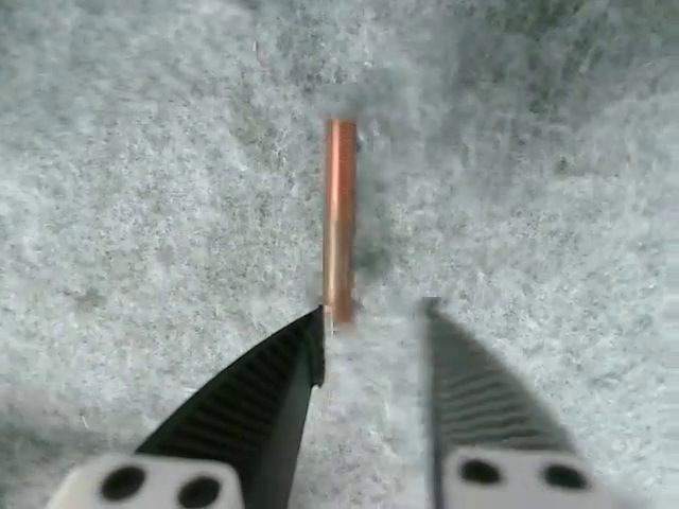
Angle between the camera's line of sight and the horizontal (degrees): 61
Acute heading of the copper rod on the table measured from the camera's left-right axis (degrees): 89
